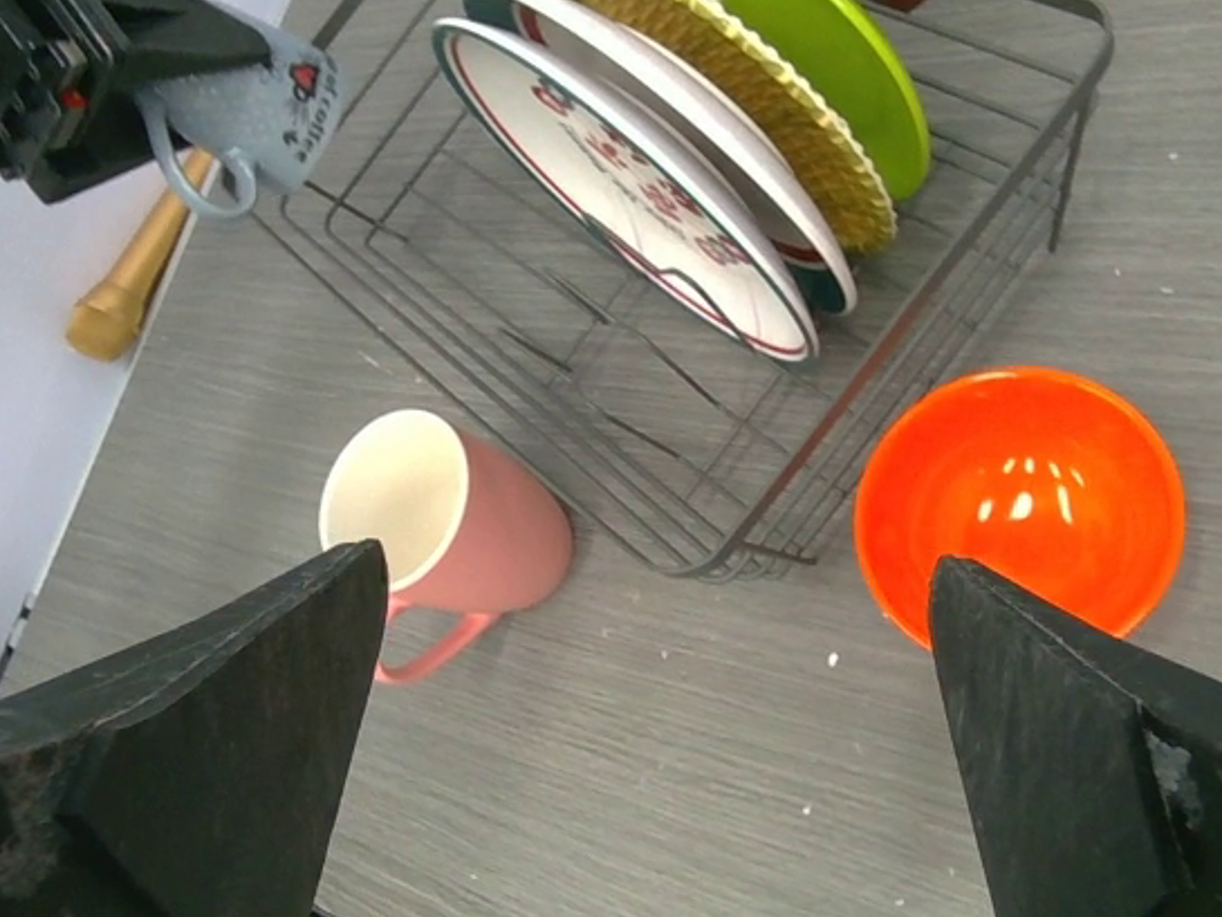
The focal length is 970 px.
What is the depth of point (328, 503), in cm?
43.6
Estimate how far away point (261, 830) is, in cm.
10.7
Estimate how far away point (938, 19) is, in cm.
49.1
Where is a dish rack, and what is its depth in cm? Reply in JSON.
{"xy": [700, 442], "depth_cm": 47.6}
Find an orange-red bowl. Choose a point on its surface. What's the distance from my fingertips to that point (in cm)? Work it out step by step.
Where the fingertips would meet: at (649, 577), depth: about 14.9 cm
Orange-red bowl: at (1023, 474), depth: about 36.5 cm
Forward = object depth - fingertip depth = 36.5 - 14.9 = 21.6 cm
Right of the fingertips: about 13.7 cm
Down from the fingertips: about -1.4 cm
Total distance = sqrt(forward^2 + right^2 + down^2) = sqrt(21.6^2 + 13.7^2 + (-1.4)^2) = 25.6 cm
